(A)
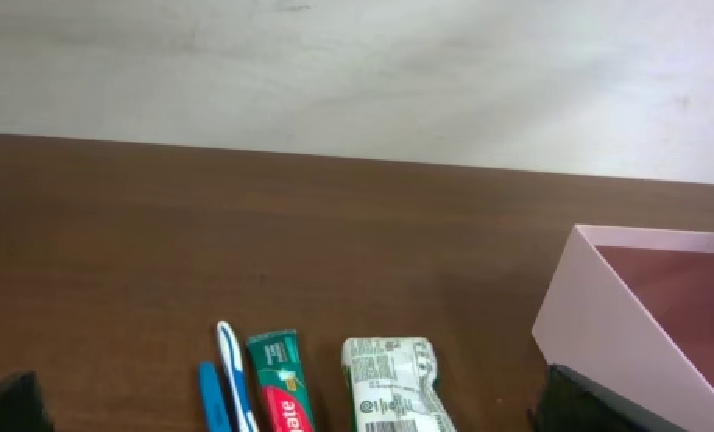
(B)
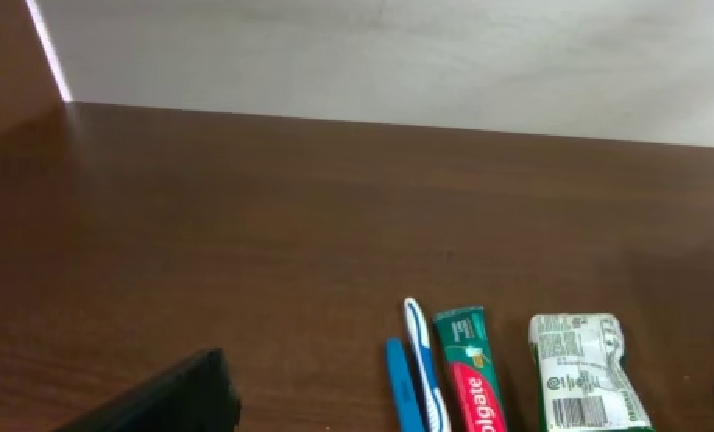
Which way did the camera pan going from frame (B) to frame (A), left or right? right
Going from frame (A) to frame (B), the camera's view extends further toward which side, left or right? left
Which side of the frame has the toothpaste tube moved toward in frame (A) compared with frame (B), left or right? left
